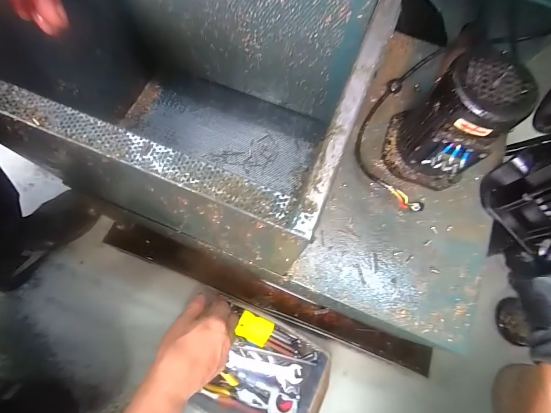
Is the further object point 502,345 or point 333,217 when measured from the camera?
point 502,345

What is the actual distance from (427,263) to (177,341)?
0.342 m

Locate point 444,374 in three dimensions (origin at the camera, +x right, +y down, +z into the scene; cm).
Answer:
(34.4, 34.3, 57.8)

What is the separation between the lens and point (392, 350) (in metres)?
0.560

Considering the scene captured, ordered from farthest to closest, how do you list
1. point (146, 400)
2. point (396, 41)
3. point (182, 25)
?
point (396, 41)
point (182, 25)
point (146, 400)

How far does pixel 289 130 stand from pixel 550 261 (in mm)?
405

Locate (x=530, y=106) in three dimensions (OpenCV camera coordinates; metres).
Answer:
(0.272, -0.106, 0.302)

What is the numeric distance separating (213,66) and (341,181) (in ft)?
0.839

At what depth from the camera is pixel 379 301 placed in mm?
377

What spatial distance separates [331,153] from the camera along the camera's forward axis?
6.81 inches

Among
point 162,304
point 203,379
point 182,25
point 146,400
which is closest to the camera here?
point 146,400

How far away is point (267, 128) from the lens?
0.481m

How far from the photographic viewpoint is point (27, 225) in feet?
1.746

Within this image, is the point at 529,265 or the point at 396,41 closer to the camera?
the point at 529,265

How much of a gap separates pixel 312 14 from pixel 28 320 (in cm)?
76.5

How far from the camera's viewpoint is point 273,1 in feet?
0.965

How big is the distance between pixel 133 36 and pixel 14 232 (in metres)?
0.412

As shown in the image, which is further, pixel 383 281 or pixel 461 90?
pixel 383 281

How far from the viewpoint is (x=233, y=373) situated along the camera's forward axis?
55.4 cm

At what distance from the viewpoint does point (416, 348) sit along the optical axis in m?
0.548

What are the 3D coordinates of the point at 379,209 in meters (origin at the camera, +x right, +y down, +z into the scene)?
(0.154, 0.004, 0.421)

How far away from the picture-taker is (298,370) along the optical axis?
1.851 feet

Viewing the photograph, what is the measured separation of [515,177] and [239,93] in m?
0.451
